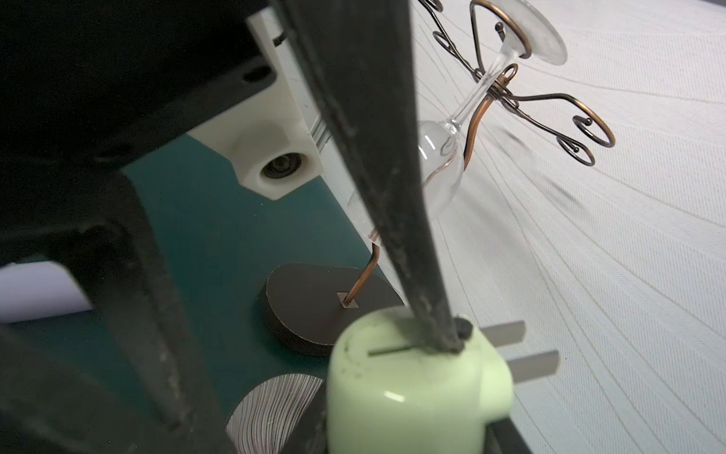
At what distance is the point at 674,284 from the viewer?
31.0cm

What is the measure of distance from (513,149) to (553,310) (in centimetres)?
21.5

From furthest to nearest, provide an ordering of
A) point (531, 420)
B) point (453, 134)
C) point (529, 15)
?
point (531, 420), point (453, 134), point (529, 15)

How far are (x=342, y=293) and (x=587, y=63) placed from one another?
43.4 centimetres

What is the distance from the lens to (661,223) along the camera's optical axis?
0.320m

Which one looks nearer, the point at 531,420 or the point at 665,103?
the point at 665,103

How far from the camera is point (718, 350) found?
28.7 cm

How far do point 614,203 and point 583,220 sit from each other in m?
0.038

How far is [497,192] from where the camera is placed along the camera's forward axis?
0.459m

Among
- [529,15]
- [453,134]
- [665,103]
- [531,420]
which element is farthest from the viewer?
[531,420]

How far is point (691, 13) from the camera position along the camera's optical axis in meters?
0.307

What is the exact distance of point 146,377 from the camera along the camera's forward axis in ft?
0.233

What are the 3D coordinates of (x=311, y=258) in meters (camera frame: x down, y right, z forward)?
(0.044, -0.077, 0.514)

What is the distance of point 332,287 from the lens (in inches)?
17.92

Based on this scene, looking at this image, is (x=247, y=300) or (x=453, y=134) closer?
(x=453, y=134)

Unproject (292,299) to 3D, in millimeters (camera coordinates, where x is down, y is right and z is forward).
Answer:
(79, -80, 394)

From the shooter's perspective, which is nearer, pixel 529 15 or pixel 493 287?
pixel 529 15

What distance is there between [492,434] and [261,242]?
43.5 cm

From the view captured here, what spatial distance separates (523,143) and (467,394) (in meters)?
0.449

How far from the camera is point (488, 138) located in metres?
0.477

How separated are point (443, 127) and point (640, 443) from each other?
1.262ft

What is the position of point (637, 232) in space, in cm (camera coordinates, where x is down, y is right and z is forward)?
(0.6, 31.4, 33.5)

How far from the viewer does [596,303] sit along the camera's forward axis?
364 mm
